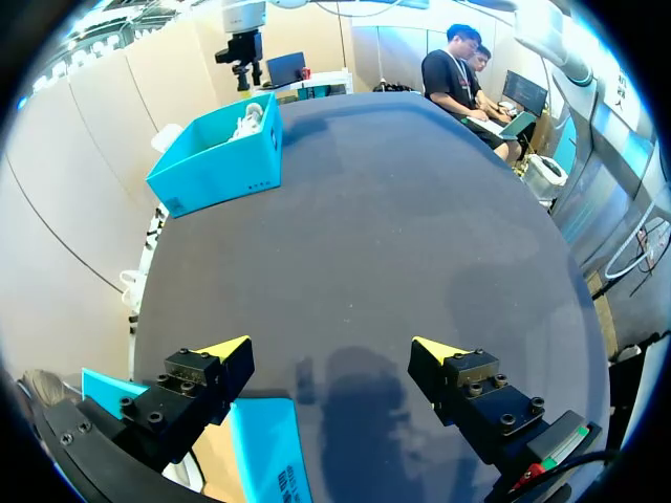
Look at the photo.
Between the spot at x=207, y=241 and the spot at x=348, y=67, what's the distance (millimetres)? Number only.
2276
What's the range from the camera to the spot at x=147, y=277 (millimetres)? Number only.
370
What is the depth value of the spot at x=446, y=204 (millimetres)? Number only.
389
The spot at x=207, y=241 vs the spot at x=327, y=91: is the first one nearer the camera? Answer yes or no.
yes
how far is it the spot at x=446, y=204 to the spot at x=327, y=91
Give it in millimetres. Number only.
1663
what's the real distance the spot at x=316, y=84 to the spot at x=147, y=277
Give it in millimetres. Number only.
1715
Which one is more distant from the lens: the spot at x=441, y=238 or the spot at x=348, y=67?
spot at x=348, y=67
